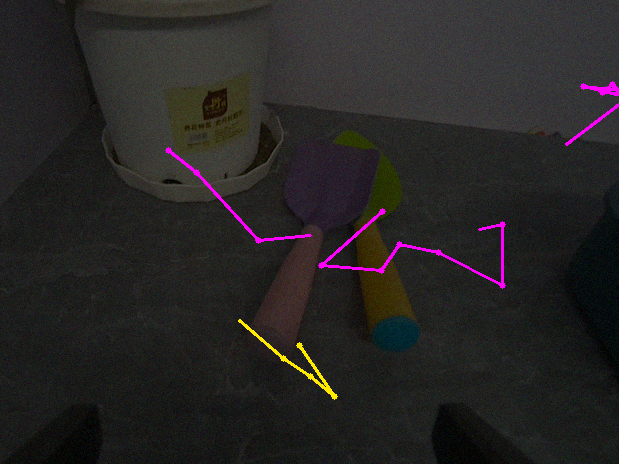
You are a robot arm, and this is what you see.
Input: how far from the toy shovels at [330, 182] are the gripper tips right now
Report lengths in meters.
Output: Around 0.231 metres
